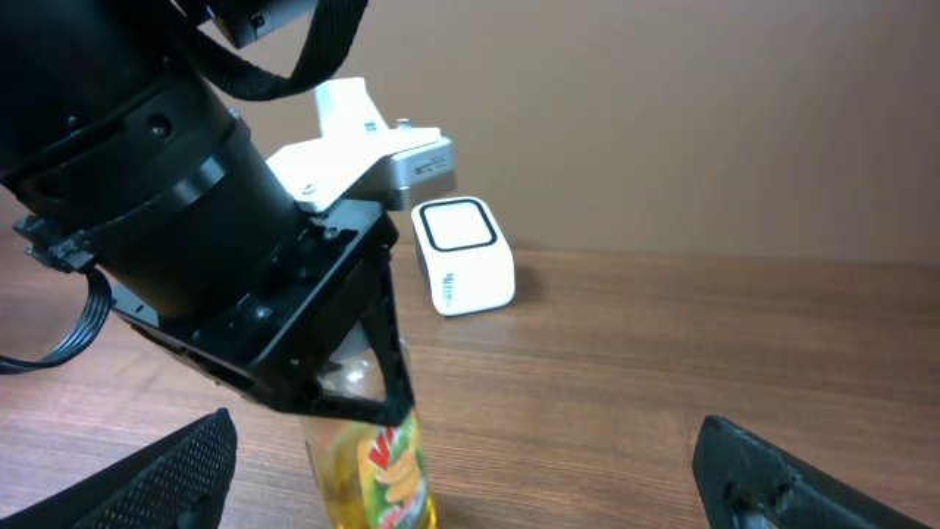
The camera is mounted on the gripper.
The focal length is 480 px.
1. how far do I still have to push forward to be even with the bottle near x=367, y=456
About 3.4 in.
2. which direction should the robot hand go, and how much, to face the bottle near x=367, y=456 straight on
1.7 in left, then 3.8 in down.
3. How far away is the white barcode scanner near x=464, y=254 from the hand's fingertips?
About 15.4 in.
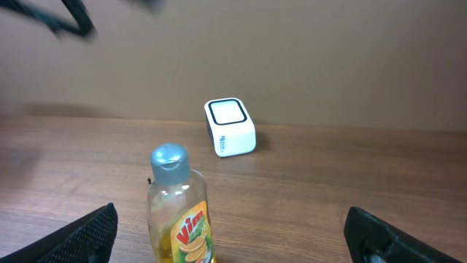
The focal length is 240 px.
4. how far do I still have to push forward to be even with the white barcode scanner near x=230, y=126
About 14.6 in.
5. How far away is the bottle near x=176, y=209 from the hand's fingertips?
About 4.7 in.
